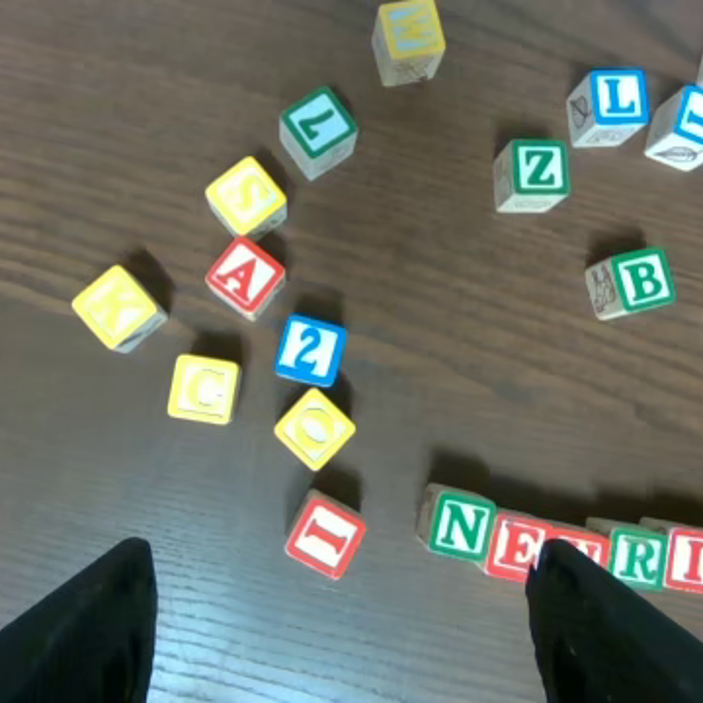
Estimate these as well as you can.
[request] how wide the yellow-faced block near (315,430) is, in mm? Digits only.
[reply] 29
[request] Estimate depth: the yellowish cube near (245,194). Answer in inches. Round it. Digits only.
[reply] 12
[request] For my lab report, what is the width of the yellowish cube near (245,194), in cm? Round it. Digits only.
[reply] 3
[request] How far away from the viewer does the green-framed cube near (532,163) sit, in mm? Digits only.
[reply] 328
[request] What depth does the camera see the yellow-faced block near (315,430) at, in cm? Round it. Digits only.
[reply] 31
